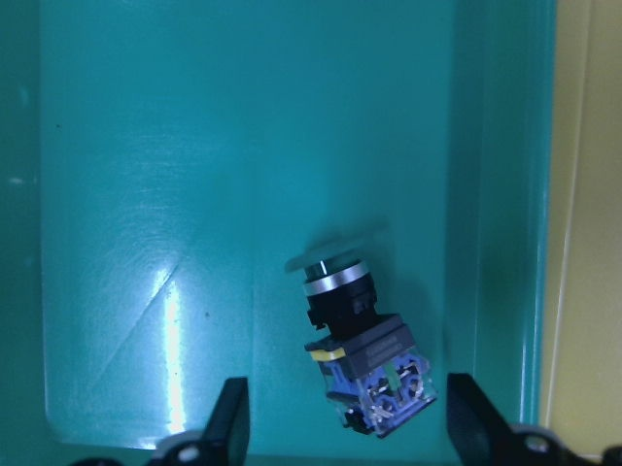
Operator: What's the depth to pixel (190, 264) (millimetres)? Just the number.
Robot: 216
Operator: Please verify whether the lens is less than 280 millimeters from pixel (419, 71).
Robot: yes
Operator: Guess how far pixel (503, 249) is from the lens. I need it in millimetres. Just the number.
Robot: 196
